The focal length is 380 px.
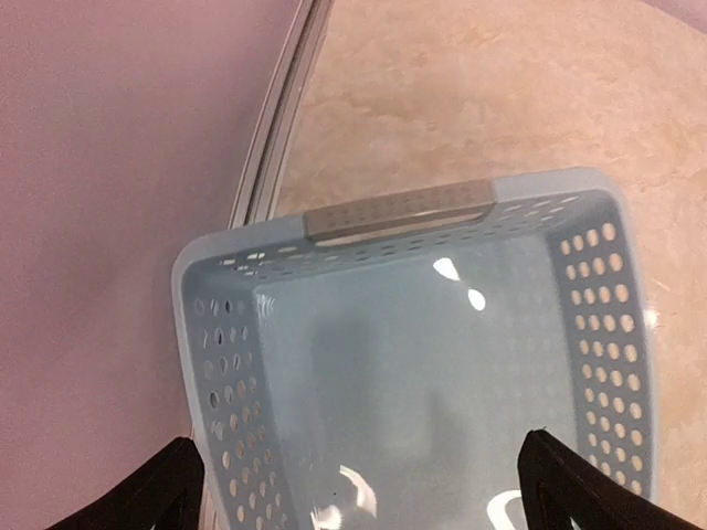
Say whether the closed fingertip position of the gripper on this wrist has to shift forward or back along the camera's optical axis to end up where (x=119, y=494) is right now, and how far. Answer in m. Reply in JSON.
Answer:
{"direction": "back", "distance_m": 0.030}

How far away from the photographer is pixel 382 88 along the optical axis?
0.832 feet

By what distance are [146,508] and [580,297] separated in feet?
0.721

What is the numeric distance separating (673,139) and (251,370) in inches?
14.11

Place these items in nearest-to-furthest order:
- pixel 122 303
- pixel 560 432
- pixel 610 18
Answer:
pixel 122 303 → pixel 560 432 → pixel 610 18

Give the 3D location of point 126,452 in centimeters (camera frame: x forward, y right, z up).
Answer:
(18.4, -13.5, -11.4)

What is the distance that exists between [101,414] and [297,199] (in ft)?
0.582

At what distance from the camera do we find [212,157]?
0.789 feet

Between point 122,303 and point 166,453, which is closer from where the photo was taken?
point 166,453

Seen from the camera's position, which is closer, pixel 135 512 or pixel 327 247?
pixel 135 512

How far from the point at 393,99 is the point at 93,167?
0.194 m

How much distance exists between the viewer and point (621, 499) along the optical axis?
5.5 cm

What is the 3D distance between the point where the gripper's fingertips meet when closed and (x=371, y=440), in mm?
142

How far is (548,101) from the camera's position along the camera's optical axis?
0.241 m

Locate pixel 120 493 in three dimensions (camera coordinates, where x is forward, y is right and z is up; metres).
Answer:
(0.063, -0.050, -0.051)

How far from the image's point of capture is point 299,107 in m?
0.259

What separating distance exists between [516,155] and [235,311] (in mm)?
204

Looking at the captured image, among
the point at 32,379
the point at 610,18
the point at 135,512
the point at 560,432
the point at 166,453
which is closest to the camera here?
the point at 135,512

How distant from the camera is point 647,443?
13.1 centimetres

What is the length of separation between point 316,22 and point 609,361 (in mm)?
312

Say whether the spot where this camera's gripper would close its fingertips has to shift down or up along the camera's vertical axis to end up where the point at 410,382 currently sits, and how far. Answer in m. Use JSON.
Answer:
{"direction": "down", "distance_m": 0.021}

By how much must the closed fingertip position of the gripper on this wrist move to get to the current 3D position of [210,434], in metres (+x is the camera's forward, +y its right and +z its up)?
(0.061, -0.064, -0.025)

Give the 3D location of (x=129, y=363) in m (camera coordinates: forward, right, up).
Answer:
(0.187, -0.125, -0.058)

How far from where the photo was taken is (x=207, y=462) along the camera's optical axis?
0.148 m

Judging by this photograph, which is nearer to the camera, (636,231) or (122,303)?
(122,303)

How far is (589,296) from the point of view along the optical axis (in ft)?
0.604

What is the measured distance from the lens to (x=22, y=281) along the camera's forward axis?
11.3 centimetres
